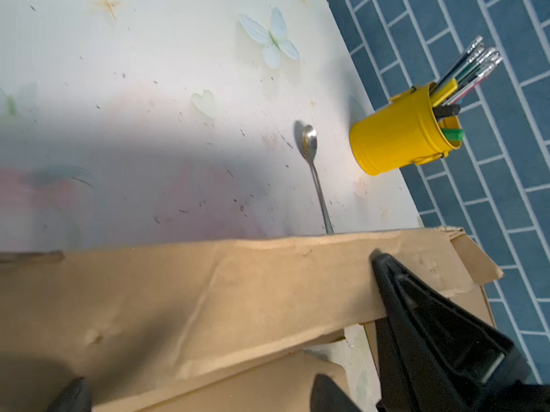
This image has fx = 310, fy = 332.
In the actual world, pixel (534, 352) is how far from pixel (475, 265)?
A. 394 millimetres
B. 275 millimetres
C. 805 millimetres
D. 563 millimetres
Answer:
D. 563 millimetres
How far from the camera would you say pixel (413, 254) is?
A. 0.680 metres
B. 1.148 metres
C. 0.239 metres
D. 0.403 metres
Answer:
C. 0.239 metres
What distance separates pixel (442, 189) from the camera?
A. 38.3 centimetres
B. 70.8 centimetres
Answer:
B. 70.8 centimetres
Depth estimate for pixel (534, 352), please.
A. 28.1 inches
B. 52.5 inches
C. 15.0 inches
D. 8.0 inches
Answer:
A. 28.1 inches
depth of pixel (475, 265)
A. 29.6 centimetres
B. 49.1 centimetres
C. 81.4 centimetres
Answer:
A. 29.6 centimetres
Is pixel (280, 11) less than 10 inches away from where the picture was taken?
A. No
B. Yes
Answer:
A. No
